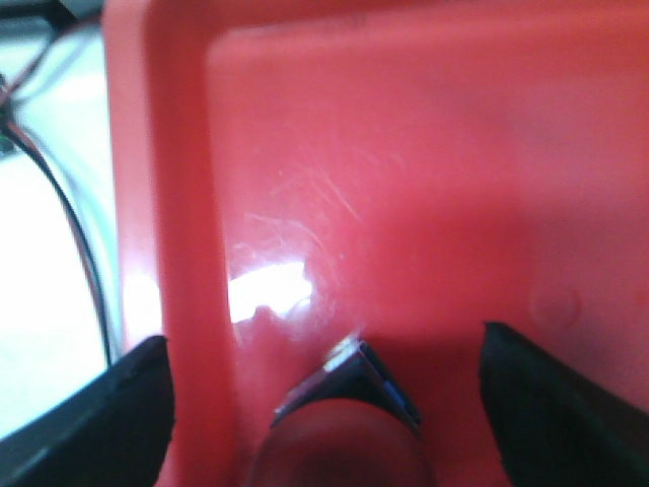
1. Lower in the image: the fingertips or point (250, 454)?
point (250, 454)
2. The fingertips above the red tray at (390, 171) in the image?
no
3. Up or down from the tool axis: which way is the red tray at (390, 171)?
up
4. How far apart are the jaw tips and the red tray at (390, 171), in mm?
86 millimetres
